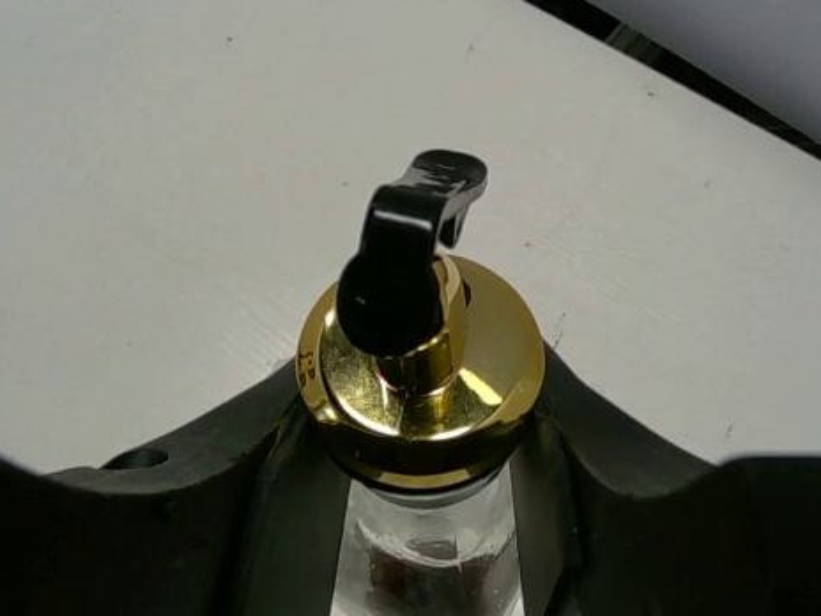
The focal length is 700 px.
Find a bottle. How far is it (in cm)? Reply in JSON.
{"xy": [422, 358], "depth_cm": 10.0}
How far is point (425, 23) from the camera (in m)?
0.513
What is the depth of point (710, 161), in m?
0.468
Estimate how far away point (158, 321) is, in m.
0.391
